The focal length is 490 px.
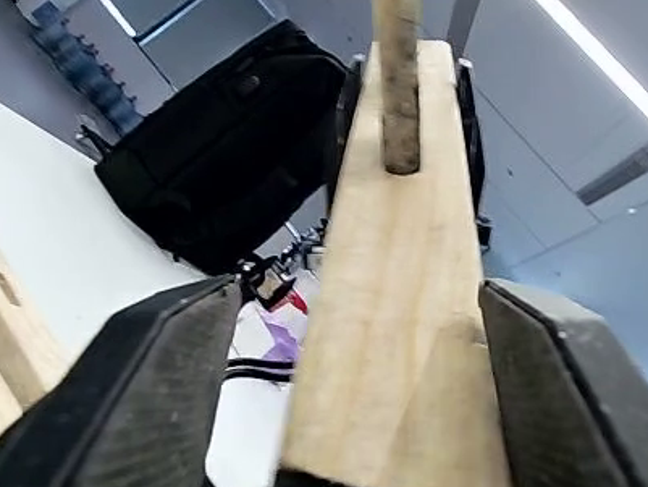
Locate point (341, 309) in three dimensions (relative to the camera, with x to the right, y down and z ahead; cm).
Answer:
(0.4, 1.4, 10.0)

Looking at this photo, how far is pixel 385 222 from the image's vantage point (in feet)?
0.390

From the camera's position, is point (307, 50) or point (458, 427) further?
point (307, 50)

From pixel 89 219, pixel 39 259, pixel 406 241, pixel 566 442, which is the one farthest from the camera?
pixel 89 219

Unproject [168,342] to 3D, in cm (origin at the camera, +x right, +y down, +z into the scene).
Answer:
(-2.2, 1.4, 7.1)

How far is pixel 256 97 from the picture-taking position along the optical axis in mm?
808

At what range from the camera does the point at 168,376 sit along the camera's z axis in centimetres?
7.1

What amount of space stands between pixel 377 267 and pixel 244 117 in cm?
73.8

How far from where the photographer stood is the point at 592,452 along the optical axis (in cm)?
5.3

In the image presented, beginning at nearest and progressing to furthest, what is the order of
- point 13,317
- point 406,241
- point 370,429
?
1. point 370,429
2. point 406,241
3. point 13,317

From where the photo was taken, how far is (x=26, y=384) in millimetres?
287

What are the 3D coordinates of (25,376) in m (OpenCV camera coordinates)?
(-0.166, 0.075, 0.289)

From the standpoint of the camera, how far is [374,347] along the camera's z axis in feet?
0.304

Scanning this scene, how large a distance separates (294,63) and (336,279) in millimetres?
773

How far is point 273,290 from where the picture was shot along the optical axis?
34.06 inches

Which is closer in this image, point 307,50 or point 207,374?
point 207,374

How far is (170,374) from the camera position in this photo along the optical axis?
71mm

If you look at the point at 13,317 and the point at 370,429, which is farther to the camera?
the point at 13,317

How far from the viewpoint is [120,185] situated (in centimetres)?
80.0

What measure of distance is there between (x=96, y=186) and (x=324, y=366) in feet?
2.465

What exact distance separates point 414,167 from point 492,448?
0.231ft

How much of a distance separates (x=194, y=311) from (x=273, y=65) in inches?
31.34

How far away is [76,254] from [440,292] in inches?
19.83
